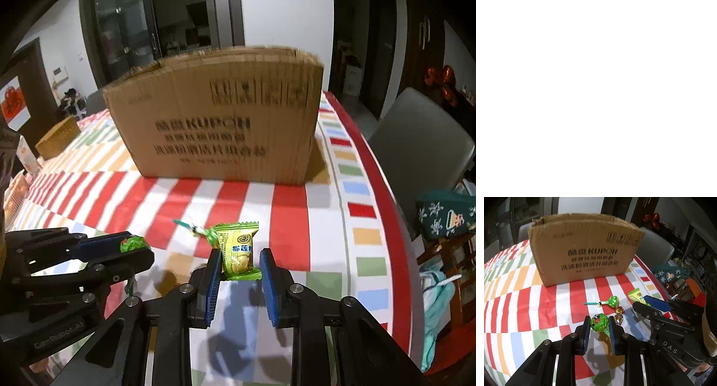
Of the two, the spot at 380,279 and the spot at 197,177, the one nearest the camera is the spot at 380,279.
The real-world distance between the spot at 336,91 and the candy packet at pixel 238,252 is approximately 366 centimeters.
Between the candy packet at pixel 238,252 and the spot at 353,106, the one more in the foreground is the candy packet at pixel 238,252.
The distance from the camera to the spot at 391,265 is 14 centimeters.
